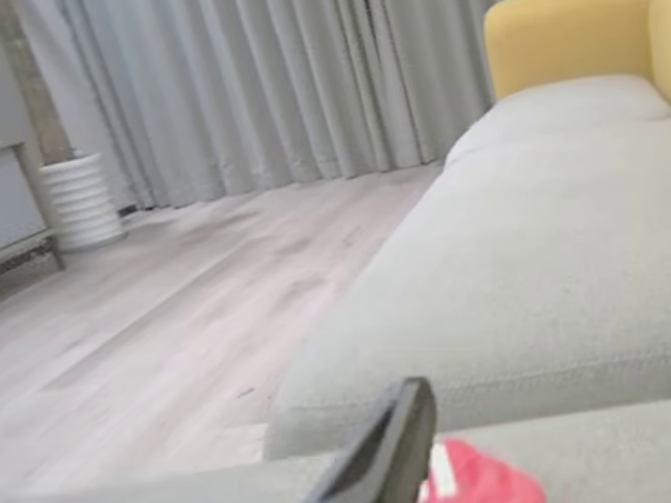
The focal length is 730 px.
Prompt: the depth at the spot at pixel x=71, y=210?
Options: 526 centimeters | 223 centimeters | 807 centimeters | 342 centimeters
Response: 342 centimeters

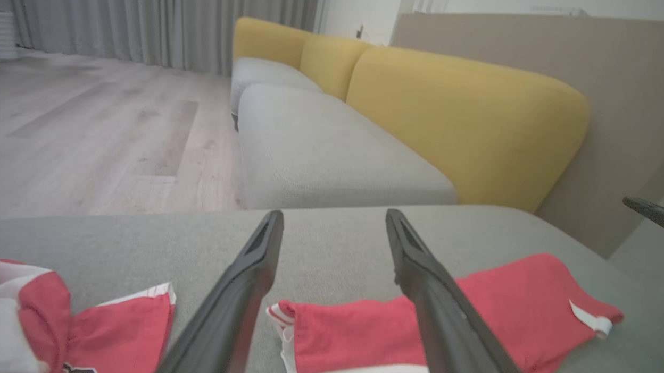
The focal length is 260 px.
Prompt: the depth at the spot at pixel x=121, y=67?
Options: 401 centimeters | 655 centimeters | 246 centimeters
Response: 246 centimeters

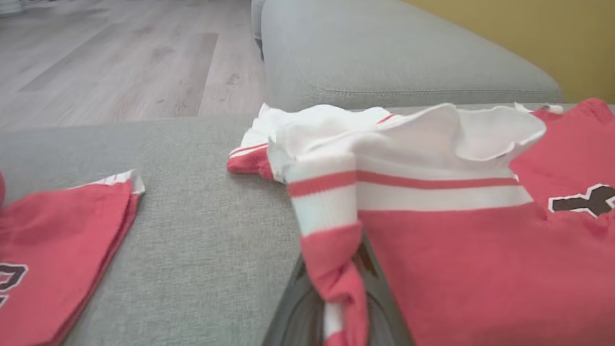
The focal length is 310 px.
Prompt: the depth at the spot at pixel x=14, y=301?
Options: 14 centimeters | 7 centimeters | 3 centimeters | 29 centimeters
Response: 14 centimeters

